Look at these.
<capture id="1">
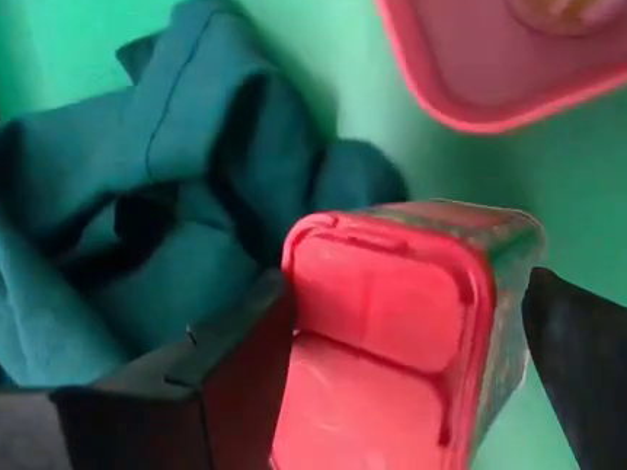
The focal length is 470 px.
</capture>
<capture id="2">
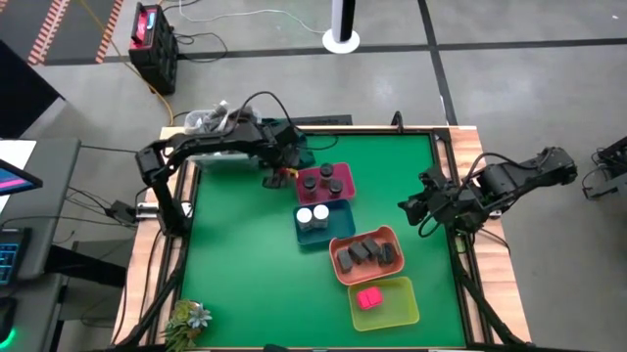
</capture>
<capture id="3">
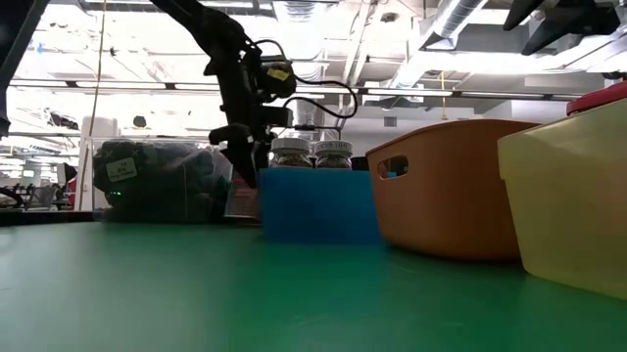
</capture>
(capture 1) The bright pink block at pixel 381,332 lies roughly two centimetres from the fingertips.
